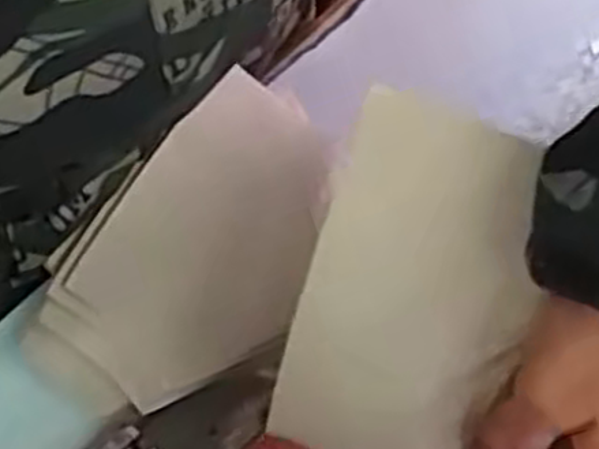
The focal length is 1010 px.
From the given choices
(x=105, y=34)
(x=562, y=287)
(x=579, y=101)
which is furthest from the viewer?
(x=579, y=101)

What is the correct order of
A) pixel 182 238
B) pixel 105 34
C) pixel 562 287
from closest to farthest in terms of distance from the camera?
pixel 562 287 → pixel 105 34 → pixel 182 238

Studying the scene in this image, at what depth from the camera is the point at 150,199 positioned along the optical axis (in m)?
0.47

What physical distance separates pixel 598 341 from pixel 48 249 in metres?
0.27

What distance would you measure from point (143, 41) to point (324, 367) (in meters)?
0.14

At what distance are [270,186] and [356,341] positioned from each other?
4.79 inches

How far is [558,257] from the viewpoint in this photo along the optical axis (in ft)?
1.01

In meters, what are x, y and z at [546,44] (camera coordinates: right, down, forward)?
(0.140, -0.102, 0.577)

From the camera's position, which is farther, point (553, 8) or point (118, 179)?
point (553, 8)

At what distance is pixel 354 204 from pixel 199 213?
0.12 m

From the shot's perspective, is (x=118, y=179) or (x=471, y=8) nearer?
(x=118, y=179)

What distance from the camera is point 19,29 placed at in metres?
0.34

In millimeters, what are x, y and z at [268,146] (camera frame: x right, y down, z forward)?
(-15, -37, 477)

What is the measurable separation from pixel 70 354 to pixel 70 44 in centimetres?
17.8

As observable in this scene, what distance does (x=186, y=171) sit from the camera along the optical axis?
1.557 ft

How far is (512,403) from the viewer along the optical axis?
332mm

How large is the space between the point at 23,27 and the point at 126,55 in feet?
0.15

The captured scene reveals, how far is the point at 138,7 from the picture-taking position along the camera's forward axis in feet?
1.19

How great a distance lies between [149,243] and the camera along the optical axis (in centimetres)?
46.6

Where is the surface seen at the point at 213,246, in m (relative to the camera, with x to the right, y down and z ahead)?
(-0.040, 0.010, 0.464)

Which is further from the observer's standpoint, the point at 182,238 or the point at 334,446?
the point at 182,238

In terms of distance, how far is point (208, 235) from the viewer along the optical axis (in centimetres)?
46.6

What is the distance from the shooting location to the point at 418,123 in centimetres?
35.9
